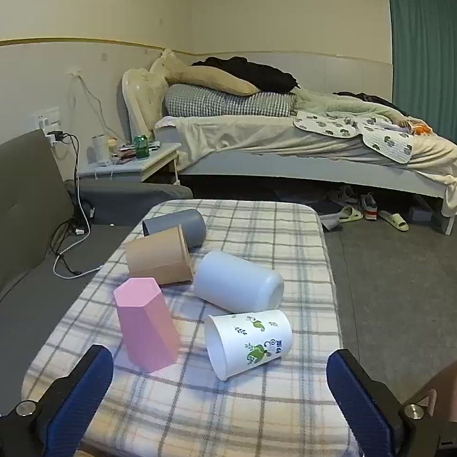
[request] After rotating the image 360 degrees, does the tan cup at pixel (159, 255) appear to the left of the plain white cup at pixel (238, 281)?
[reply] yes
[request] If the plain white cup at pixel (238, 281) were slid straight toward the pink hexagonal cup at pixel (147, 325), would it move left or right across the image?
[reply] left
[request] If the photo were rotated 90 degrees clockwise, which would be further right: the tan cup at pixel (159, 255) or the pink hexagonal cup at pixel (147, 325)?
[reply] the tan cup
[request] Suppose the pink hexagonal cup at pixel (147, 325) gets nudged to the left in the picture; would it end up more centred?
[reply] no
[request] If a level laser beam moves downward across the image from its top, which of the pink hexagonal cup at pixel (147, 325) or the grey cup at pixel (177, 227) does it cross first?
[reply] the grey cup
